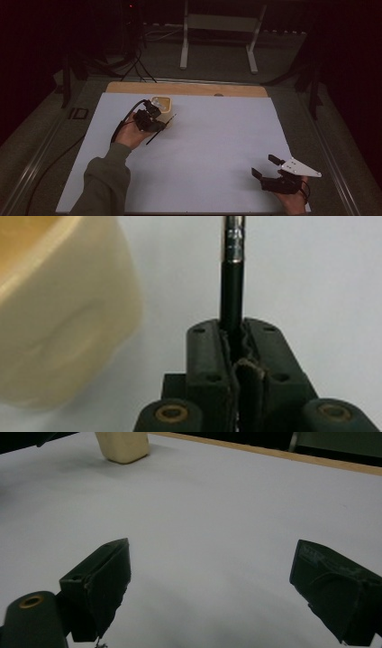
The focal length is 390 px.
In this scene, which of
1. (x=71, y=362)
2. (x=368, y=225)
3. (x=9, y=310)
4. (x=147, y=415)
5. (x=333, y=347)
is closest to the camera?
(x=147, y=415)

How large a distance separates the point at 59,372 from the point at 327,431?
0.118 metres

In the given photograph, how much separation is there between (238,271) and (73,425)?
0.137 metres

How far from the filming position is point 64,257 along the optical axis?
10.8cm

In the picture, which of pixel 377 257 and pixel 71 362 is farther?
pixel 377 257

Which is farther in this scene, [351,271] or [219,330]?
[351,271]

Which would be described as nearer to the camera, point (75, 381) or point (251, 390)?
point (251, 390)

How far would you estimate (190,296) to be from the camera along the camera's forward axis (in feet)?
0.712

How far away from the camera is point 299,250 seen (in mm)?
226

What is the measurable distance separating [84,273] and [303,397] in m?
0.077

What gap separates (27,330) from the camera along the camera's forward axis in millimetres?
115

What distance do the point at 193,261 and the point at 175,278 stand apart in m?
0.015

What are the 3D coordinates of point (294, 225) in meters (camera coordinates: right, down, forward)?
(0.062, -0.058, 0.231)

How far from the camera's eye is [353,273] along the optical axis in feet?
0.727

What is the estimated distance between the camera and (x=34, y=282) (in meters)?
0.103

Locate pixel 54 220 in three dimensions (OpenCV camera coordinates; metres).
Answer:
(-0.068, -0.051, 0.192)

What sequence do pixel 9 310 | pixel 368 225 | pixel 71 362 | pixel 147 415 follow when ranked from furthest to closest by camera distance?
pixel 368 225
pixel 71 362
pixel 9 310
pixel 147 415

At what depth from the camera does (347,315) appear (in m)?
0.214

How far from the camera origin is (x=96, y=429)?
19.5 cm

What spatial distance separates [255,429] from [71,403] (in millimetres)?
142

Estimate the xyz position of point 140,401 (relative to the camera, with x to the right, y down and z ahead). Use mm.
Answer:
(-26, 40, 200)

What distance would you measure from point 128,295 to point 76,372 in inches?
1.69

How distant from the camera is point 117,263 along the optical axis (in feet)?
0.444
